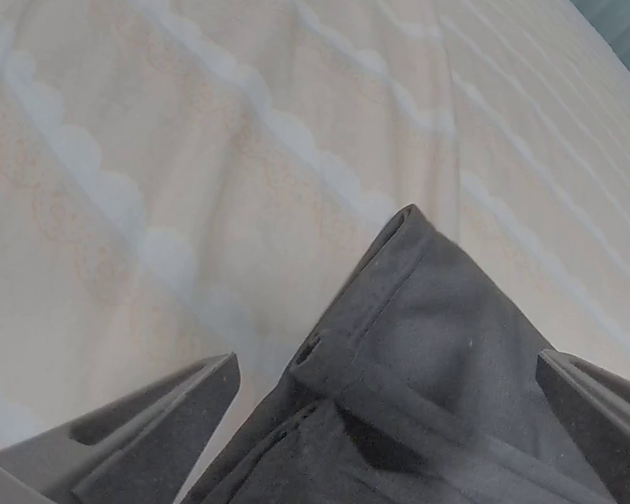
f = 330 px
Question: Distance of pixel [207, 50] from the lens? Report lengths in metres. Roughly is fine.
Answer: roughly 0.15 metres

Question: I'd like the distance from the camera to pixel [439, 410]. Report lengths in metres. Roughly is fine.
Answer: roughly 0.12 metres

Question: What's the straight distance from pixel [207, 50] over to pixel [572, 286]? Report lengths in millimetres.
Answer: roughly 272 millimetres

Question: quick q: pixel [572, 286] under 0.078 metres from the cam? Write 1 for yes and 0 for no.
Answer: 0

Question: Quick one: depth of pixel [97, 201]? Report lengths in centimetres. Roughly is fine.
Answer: roughly 11 centimetres

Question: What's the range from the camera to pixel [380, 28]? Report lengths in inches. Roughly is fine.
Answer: roughly 8 inches

